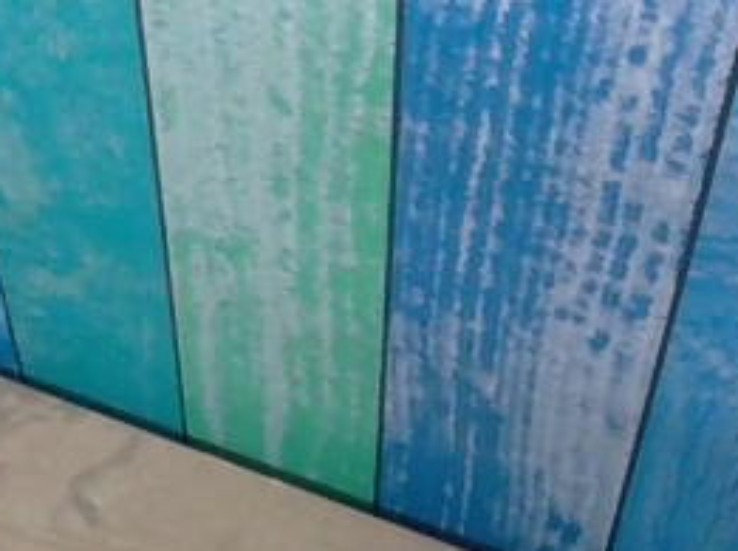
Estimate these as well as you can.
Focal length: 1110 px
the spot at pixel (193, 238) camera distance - 427 millimetres
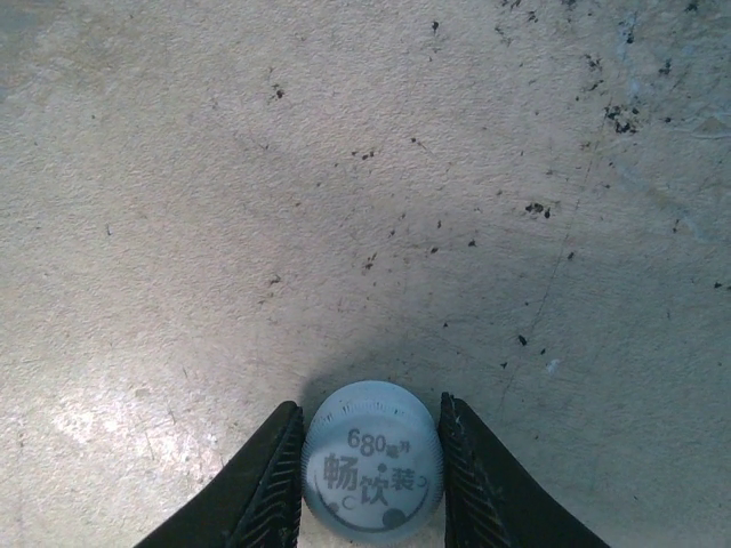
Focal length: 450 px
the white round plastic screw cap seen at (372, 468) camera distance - 85 millimetres
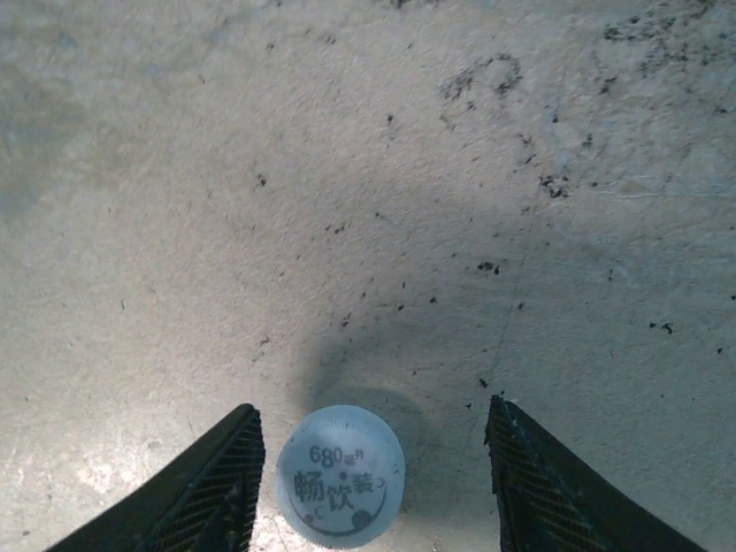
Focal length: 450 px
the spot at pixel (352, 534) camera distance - 94 millimetres
